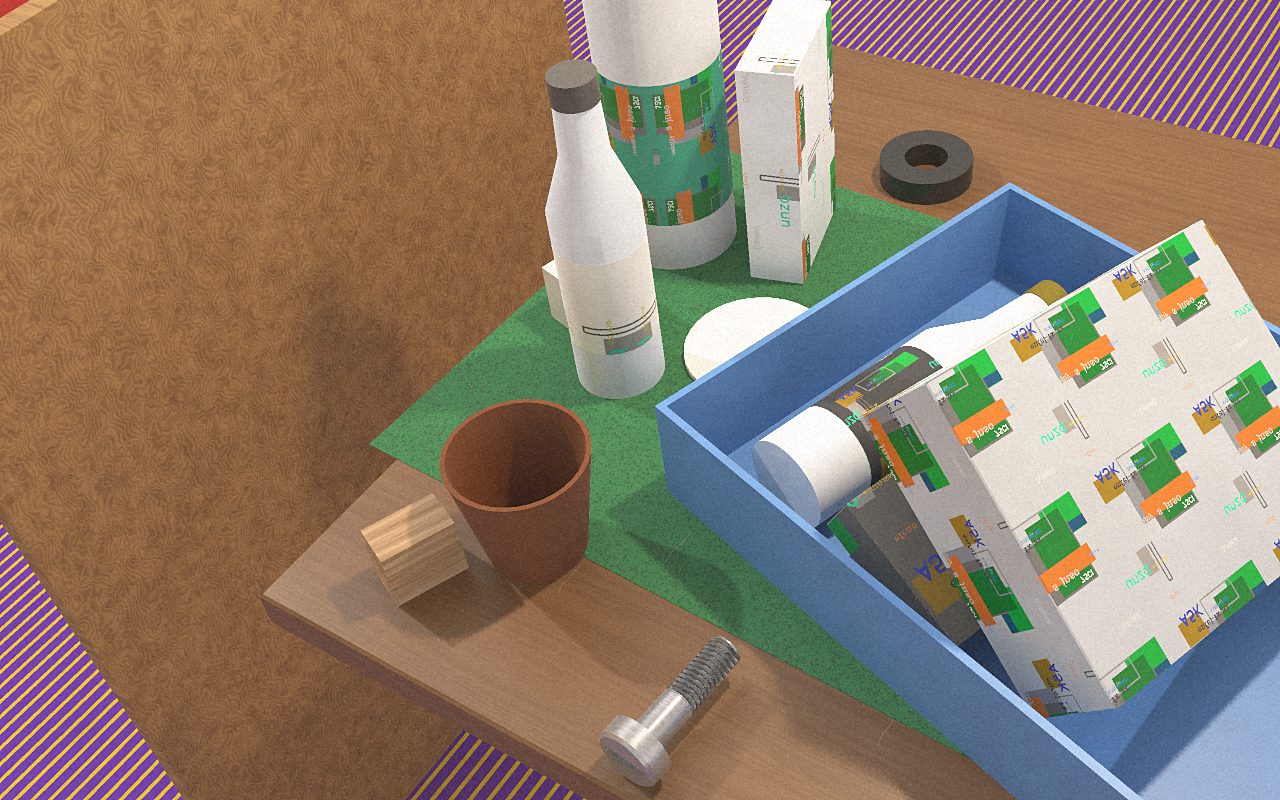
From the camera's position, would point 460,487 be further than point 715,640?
Yes

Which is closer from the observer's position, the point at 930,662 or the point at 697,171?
the point at 930,662

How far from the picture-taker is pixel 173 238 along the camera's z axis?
1090 mm

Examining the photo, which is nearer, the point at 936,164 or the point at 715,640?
the point at 715,640

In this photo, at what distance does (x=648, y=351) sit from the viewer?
93.1cm

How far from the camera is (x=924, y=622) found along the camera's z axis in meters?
0.703

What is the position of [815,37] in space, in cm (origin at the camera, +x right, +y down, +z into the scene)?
(11.4, -23.5, 92.5)

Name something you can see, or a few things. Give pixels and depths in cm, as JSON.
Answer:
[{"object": "block", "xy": [415, 549], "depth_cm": 82.6}, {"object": "cup", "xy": [520, 473], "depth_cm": 86.9}]

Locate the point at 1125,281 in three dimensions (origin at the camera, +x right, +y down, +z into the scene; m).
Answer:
(0.250, -0.061, 0.732)

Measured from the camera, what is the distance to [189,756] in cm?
130.4

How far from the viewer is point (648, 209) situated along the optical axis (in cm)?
100.4

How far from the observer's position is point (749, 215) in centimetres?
98.1

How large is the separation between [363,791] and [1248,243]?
3.529 ft

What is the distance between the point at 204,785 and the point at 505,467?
65.8cm

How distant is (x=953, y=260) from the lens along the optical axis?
3.090 feet

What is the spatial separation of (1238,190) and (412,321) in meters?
0.738

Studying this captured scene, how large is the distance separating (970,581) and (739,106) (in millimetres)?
368

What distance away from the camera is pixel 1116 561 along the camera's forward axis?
67.8 centimetres
